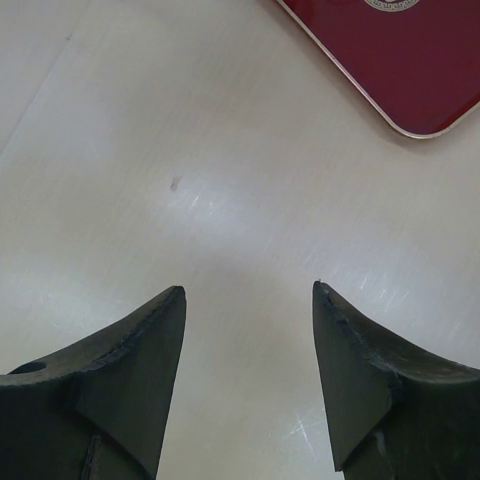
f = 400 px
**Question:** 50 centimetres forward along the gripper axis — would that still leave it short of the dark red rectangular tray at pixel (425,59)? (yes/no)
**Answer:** no

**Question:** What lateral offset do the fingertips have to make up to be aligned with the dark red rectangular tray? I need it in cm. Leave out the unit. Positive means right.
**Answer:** +12.7

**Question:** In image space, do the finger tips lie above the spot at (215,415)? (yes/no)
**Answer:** yes

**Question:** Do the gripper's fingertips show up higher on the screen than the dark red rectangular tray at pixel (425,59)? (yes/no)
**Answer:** no

